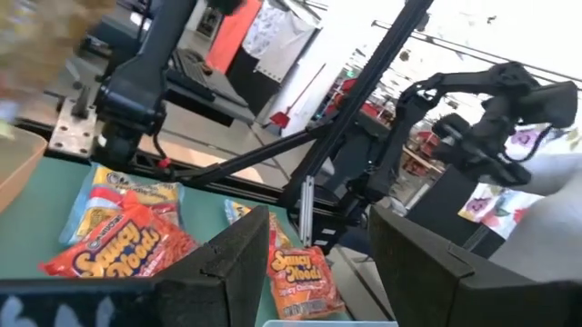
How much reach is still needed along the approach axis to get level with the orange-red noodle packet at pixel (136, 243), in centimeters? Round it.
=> 17 cm
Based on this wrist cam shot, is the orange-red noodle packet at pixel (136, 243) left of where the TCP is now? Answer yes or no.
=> Yes
